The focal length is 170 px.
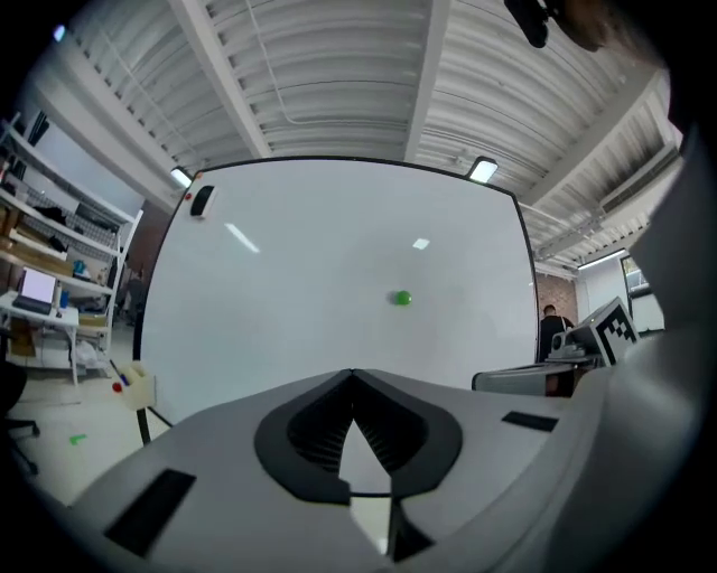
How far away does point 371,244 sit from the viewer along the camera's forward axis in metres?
0.37

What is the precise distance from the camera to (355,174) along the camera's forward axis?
42.5 cm

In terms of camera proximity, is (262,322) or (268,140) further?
(268,140)

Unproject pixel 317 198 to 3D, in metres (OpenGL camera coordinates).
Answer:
(-0.103, 0.224, -0.402)

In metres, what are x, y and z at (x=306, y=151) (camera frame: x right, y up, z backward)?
(-0.577, 1.508, -1.573)

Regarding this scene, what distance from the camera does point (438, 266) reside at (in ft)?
1.20

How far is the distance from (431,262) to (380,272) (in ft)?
0.41

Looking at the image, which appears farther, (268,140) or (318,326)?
(268,140)

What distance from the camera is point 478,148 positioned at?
1.25 metres

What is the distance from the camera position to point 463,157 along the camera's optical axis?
141.1cm

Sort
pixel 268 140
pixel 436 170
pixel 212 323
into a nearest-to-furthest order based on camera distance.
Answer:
pixel 212 323 → pixel 436 170 → pixel 268 140

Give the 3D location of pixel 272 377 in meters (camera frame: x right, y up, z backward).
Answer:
(-0.177, -0.194, -0.305)

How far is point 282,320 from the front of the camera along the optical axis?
33.3 cm

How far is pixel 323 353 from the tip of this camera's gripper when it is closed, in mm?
238

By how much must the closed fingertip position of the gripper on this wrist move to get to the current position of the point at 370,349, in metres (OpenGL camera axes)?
(0.017, -0.076, -0.213)

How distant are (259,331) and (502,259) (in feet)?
2.07

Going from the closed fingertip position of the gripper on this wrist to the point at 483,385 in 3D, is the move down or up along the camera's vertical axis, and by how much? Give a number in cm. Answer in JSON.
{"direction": "down", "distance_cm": 5.6}

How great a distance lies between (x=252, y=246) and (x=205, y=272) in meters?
0.15

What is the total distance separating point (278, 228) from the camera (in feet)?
1.25

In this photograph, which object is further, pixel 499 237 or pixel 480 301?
pixel 499 237

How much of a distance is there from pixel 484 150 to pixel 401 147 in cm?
90.2

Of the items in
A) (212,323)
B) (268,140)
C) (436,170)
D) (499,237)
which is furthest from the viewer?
(268,140)

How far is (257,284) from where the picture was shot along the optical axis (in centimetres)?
34.8

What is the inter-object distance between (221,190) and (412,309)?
0.66 meters

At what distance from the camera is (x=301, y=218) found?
1.271ft

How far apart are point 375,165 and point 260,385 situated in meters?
0.64

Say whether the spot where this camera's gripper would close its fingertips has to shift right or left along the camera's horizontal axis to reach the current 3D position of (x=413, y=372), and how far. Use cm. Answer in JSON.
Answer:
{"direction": "right", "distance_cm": 10.7}
